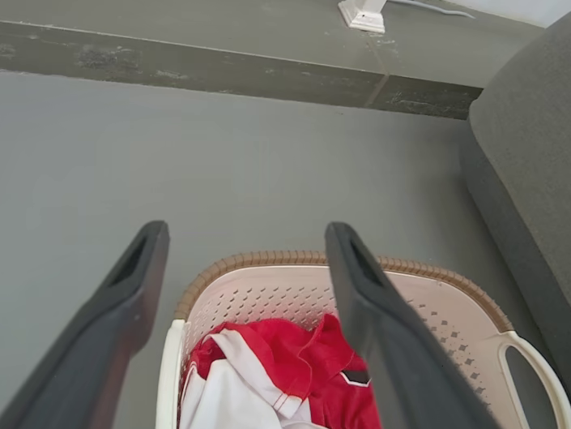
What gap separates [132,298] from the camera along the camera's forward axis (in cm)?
7.9

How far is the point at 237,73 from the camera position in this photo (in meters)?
0.57

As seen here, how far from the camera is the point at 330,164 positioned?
0.59m

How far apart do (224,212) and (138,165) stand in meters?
0.12

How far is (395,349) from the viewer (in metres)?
0.07

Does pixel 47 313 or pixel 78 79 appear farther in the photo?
pixel 78 79

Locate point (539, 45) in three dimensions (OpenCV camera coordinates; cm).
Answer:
(29.6, -19.9, 49.4)

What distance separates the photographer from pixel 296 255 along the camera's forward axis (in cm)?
31.5

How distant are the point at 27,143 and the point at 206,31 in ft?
0.94

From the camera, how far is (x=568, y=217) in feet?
1.46

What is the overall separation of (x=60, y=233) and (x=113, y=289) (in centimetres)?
37.7

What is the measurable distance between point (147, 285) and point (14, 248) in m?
0.38

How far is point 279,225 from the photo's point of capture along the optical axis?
0.50m

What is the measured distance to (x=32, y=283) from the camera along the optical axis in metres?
0.36

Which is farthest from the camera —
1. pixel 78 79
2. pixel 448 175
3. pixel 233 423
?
pixel 448 175

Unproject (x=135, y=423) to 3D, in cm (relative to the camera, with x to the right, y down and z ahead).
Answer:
(-13.1, 18.4, 33.2)

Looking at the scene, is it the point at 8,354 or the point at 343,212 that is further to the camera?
the point at 343,212

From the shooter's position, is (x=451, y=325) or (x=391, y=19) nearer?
(x=451, y=325)

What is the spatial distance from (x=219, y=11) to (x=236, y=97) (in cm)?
13.4

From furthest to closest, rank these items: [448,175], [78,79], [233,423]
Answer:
[448,175], [78,79], [233,423]

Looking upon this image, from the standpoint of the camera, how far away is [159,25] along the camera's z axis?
1.733ft

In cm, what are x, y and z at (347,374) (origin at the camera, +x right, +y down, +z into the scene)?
(5.8, 15.1, 38.5)

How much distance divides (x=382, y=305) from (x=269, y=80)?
563mm
